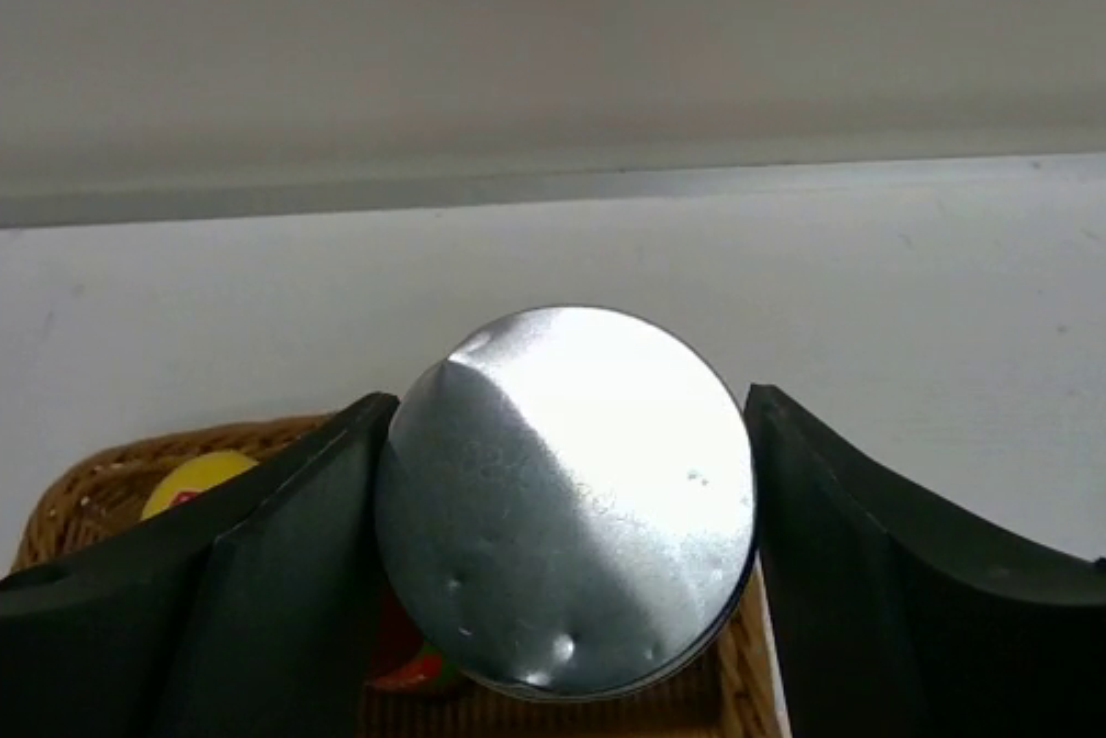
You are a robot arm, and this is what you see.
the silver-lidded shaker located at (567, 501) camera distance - 124 millimeters
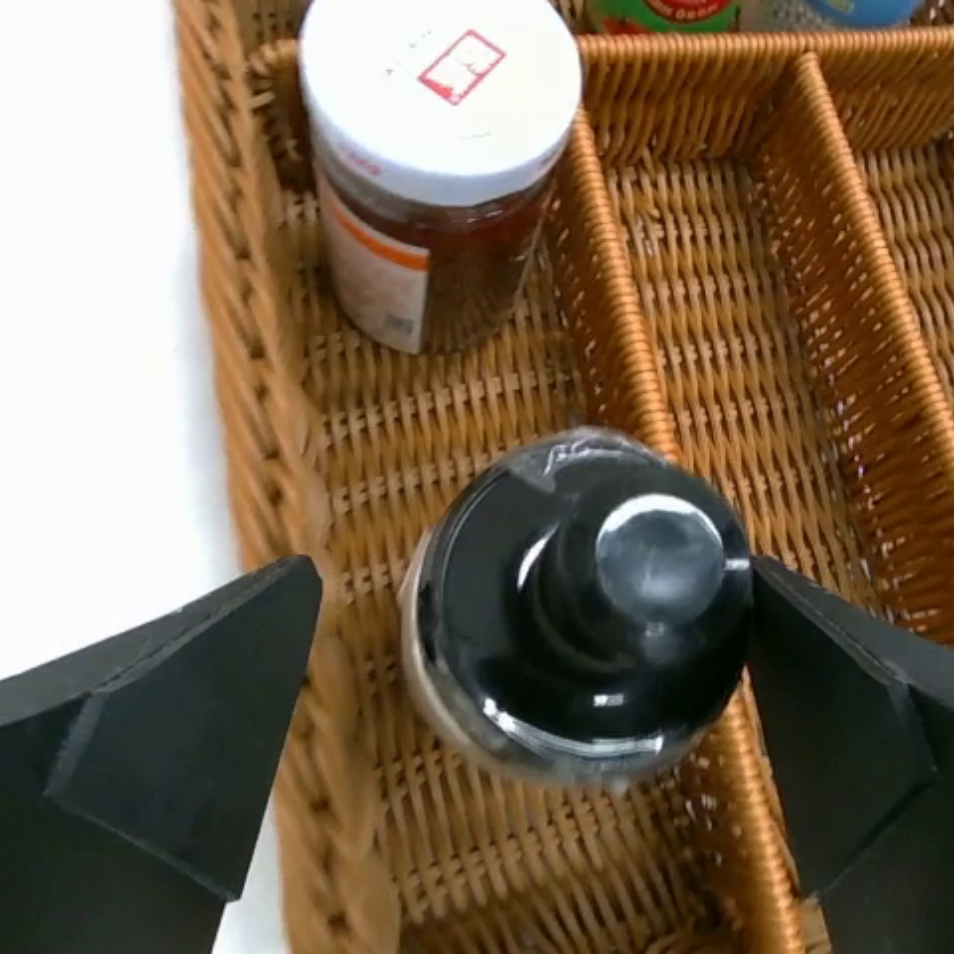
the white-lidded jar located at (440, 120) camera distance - 165 millimeters
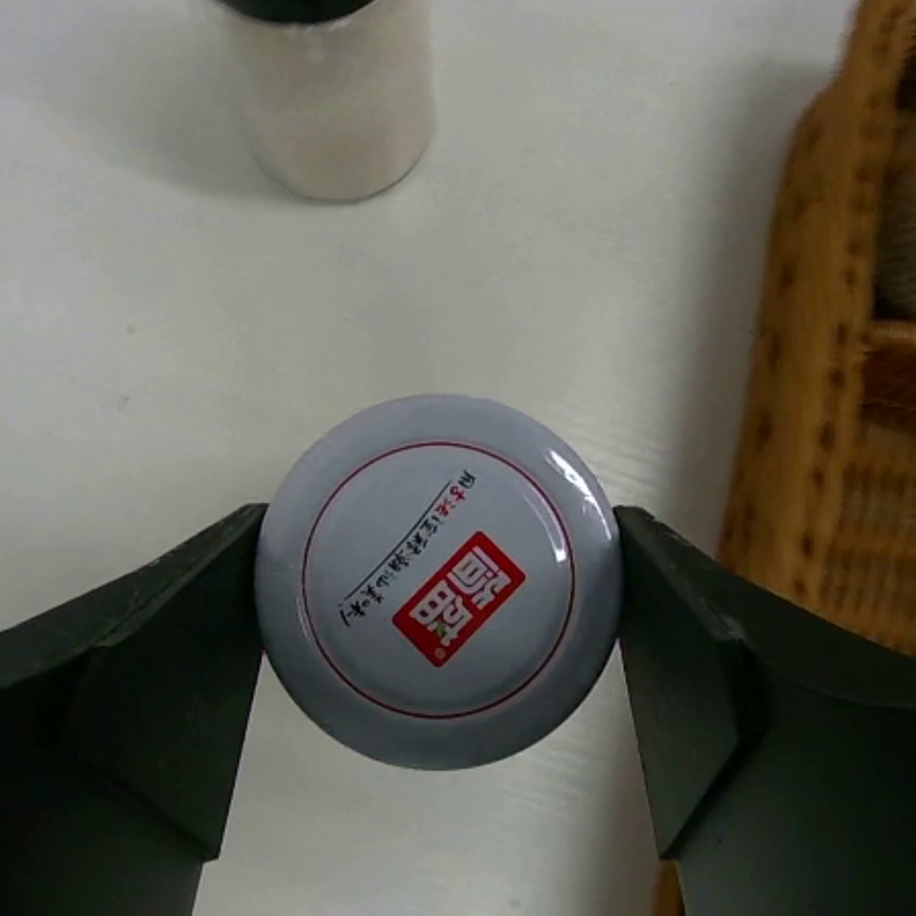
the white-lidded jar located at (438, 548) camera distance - 127 millimeters
